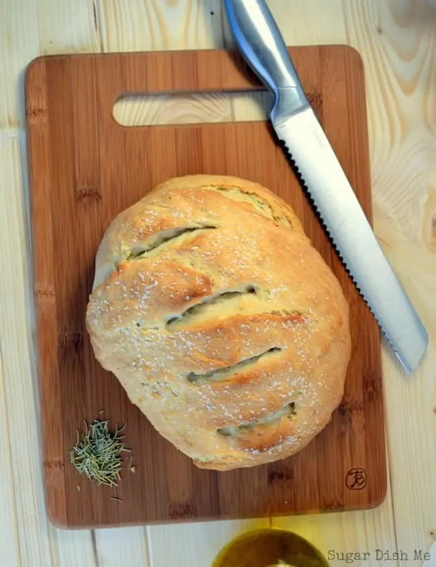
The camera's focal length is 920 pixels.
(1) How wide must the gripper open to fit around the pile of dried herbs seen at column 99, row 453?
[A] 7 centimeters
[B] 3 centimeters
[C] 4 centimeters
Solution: [C]
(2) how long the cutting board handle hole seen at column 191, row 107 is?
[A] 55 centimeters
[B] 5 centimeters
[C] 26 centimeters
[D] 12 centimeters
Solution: [D]
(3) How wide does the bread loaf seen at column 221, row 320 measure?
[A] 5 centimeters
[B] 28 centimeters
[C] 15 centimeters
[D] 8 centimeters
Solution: [C]
